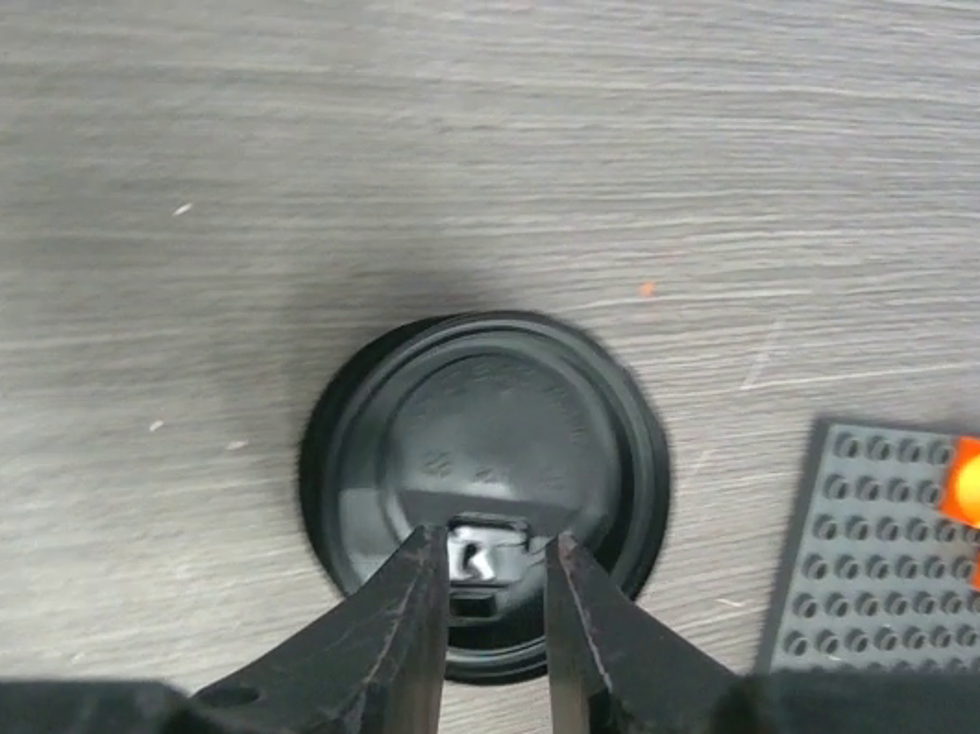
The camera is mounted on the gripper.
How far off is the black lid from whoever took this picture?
19.9 centimeters.

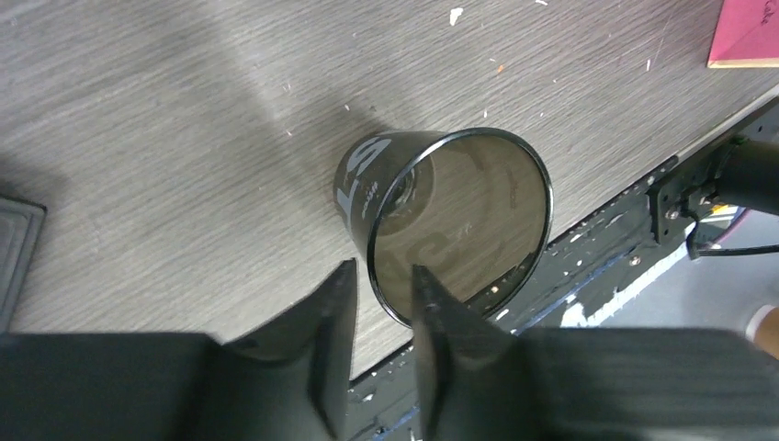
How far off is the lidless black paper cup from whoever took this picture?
22.4 centimeters.

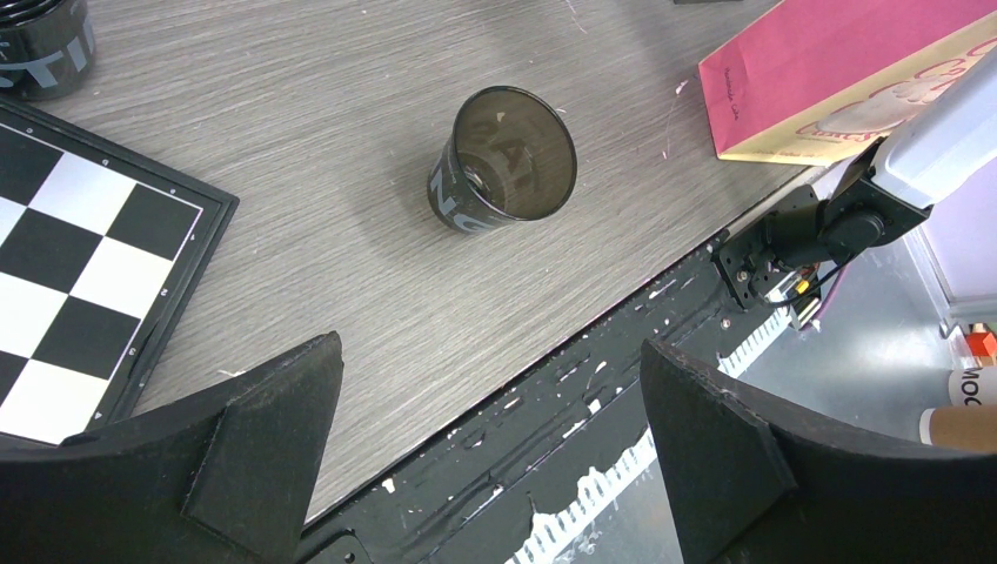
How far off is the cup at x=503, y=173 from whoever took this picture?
38.5 centimeters.

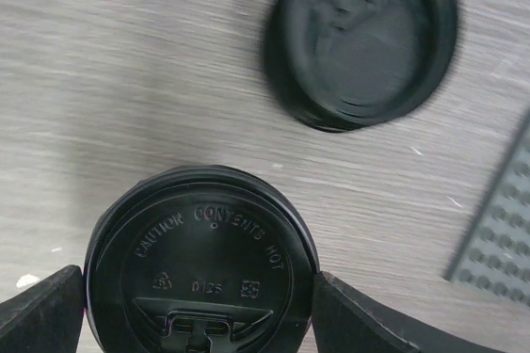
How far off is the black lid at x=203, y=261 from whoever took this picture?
13.9 centimeters.

